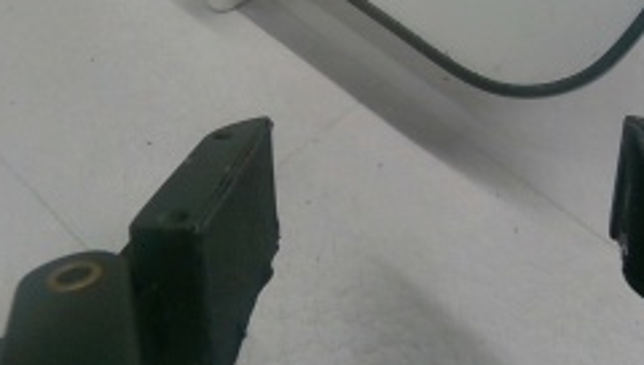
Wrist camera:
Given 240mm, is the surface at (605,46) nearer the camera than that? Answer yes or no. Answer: Yes.
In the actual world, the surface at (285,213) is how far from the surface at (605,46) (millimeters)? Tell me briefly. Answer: Just about 89mm.
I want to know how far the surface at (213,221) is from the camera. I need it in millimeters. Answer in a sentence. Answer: It's 72mm away.
